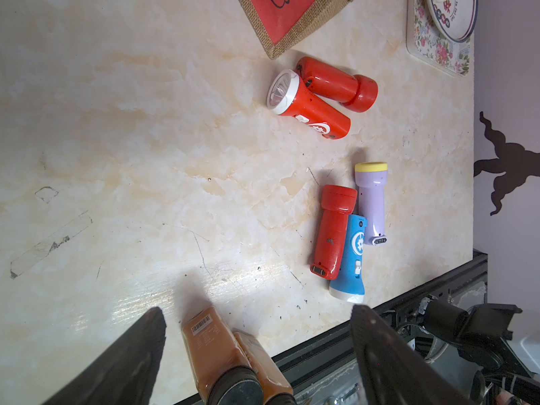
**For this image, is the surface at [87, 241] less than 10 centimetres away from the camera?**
No.

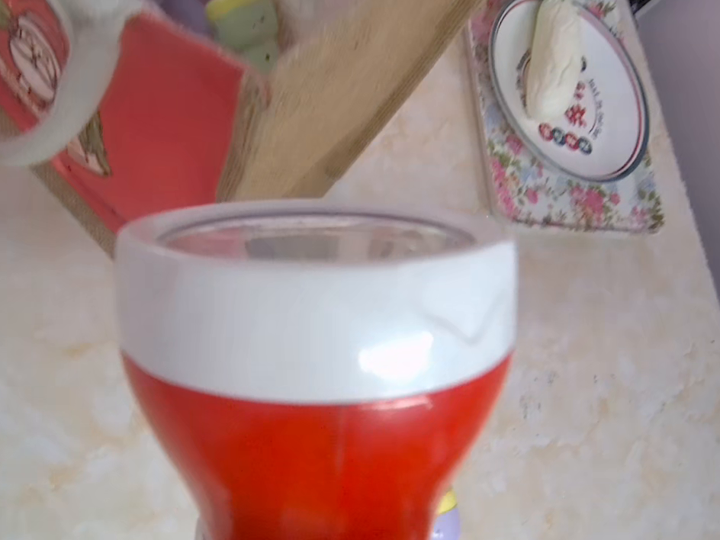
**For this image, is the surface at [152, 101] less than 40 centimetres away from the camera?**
Yes.

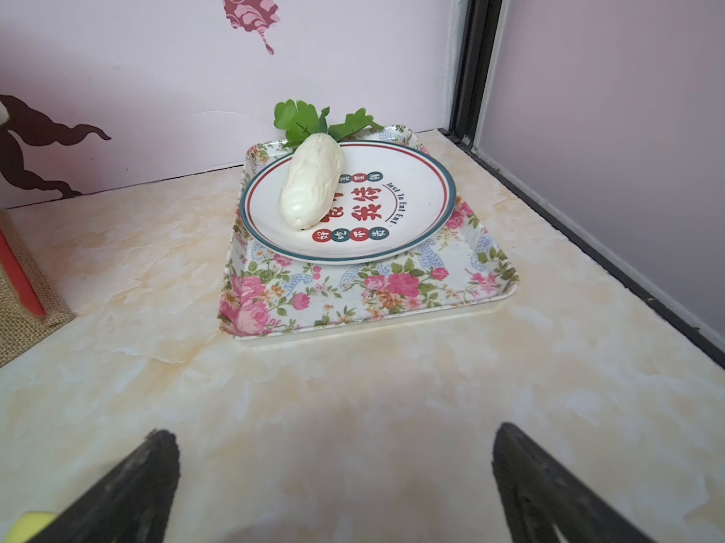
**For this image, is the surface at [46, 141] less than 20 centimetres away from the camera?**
No.

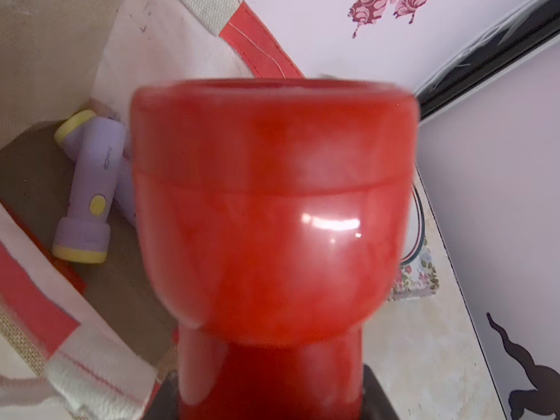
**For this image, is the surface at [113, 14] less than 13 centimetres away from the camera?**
No.

